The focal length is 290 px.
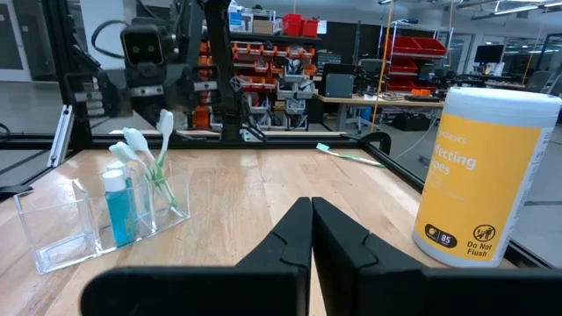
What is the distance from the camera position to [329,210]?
0.293ft

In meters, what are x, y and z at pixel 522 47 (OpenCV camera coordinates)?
(4.304, -1.994, 4.990)

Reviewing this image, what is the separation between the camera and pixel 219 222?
1.381 ft

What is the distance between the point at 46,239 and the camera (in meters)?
0.363

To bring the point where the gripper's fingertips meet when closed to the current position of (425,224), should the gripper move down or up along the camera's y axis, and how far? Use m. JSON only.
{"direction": "down", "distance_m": 0.068}

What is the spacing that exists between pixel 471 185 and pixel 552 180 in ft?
12.437

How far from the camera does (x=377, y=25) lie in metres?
5.092

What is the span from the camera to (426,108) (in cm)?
247.5

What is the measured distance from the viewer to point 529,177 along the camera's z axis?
30.0 cm

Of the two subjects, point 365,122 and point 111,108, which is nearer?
point 111,108

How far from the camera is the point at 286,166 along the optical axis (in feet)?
2.136

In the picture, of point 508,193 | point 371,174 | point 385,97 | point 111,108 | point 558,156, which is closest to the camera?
point 508,193

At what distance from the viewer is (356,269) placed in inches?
2.22

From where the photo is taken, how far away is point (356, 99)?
237.2 centimetres

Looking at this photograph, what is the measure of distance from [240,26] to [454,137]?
7.337 ft

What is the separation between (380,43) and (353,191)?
5.210 metres

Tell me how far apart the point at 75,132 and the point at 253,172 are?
1.438 ft

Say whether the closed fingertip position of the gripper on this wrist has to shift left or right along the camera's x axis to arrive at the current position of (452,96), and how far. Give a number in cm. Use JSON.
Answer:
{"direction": "right", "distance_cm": 18.8}

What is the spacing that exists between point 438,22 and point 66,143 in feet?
20.063

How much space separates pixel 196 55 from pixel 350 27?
5099 millimetres

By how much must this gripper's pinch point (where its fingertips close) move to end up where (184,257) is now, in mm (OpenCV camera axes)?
(-128, 102, 234)

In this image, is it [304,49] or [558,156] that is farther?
[558,156]

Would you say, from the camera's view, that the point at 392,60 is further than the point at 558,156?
Yes

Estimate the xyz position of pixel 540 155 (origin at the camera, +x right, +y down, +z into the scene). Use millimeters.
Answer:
(273, -4, 294)

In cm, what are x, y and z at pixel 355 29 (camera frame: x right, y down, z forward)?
(130.8, -229.5, 496.0)

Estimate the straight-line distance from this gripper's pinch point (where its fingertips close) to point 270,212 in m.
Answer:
0.351

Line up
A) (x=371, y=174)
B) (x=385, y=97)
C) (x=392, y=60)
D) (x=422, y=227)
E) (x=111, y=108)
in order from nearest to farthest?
(x=111, y=108) → (x=422, y=227) → (x=371, y=174) → (x=385, y=97) → (x=392, y=60)
